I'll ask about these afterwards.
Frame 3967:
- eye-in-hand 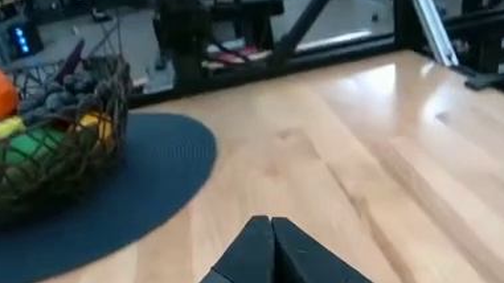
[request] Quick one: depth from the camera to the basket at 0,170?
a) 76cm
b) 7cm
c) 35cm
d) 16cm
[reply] c
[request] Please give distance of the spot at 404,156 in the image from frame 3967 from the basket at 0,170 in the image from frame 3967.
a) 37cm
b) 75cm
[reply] a
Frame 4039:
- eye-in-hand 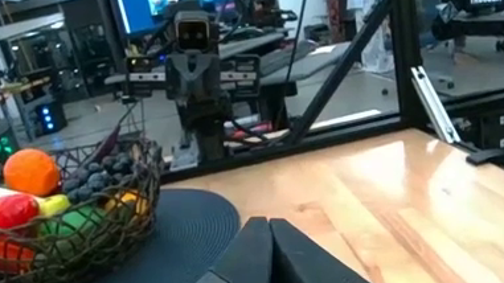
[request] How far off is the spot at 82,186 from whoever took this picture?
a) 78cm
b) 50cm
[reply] b
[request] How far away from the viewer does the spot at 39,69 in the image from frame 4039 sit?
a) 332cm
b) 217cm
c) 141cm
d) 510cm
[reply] d
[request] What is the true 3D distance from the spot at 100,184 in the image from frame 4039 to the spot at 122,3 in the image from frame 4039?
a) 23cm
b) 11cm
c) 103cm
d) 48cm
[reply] c
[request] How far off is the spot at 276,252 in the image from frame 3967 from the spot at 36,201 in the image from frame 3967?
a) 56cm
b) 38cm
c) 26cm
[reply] b
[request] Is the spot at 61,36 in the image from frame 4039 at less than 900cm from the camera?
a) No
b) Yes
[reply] b
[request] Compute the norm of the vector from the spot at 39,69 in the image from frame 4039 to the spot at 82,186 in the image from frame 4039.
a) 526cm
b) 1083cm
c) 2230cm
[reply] a
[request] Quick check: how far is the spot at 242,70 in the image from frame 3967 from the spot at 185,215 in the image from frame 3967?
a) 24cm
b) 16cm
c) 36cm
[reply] c
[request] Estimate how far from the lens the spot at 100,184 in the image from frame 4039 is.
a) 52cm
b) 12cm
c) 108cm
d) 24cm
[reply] a
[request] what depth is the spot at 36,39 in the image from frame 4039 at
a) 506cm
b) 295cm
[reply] a
